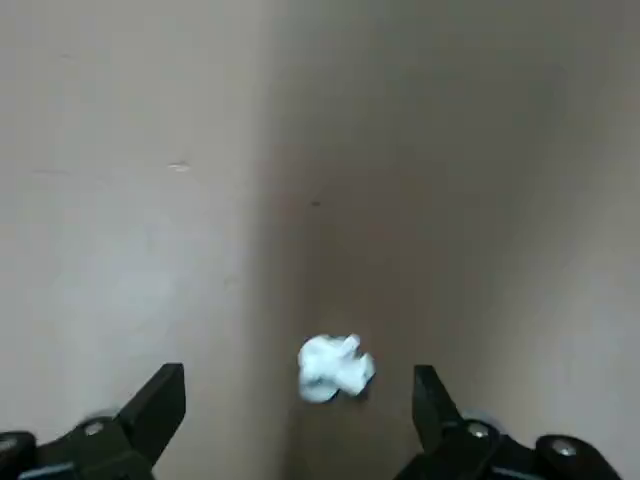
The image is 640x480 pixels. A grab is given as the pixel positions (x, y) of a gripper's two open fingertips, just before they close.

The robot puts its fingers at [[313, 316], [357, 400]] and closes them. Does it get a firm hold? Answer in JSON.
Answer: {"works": true}

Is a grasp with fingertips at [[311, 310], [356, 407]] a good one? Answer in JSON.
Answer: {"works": true}

